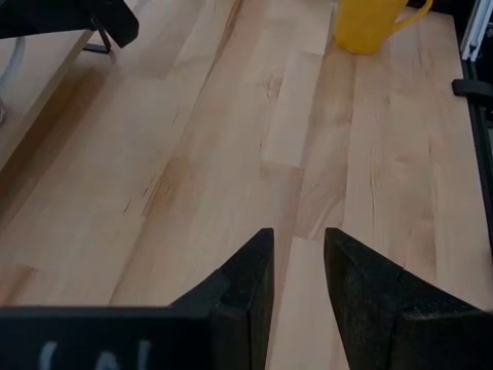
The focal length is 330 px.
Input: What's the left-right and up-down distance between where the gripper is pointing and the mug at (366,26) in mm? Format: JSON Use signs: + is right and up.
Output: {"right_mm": 107, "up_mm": 106}
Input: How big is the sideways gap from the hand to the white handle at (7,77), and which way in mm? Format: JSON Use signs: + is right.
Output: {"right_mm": -249}
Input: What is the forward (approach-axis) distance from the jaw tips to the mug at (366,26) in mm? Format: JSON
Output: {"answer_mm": 374}
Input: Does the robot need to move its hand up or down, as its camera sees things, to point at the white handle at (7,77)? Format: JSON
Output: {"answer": "up"}
